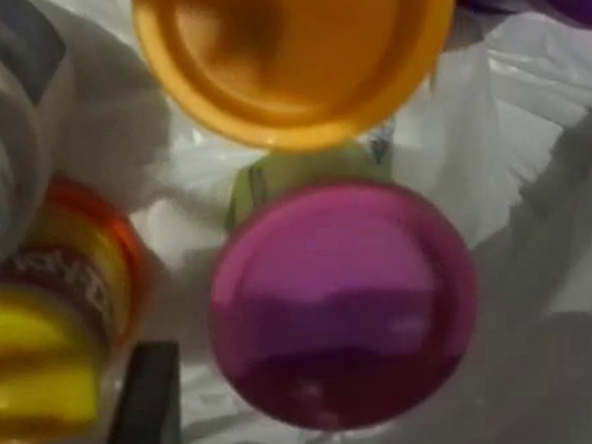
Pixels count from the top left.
> Am I right that the purple cup at (343, 276) is wider than 77 mm? Answer in JSON.
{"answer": false}
> Depth of the purple cup at (343, 276) from the viewer (mm)? Roughly is fine. Answer in JSON.
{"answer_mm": 173}
